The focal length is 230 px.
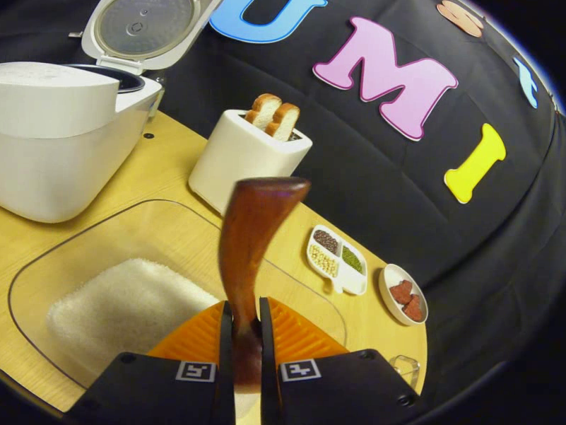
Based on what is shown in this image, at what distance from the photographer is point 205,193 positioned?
1.125 feet

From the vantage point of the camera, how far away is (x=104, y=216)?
0.222 metres

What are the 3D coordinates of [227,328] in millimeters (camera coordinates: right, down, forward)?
(-26, 68, 100)

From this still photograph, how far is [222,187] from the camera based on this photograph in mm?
331

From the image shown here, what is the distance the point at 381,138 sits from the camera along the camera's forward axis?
0.562 meters

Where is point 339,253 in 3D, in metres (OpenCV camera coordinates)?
(0.119, 0.096, 0.454)

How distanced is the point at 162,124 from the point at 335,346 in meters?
0.656

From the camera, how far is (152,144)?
0.417m

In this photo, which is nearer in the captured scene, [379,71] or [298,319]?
[298,319]

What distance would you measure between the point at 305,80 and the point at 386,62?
10.06 inches

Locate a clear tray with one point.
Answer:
(75,254)

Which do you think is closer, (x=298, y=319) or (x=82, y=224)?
(x=298, y=319)

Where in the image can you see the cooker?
(38,133)

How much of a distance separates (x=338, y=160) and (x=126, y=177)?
20.83 inches

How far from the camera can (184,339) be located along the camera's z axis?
84 mm

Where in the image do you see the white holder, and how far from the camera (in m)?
(240,158), 0.304 m

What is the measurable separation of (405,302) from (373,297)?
0.373ft

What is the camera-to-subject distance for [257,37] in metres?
0.457

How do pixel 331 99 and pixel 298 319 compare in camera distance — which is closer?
pixel 298 319

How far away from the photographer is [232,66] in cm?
52.1

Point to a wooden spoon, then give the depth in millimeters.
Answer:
[251,225], 85 millimeters
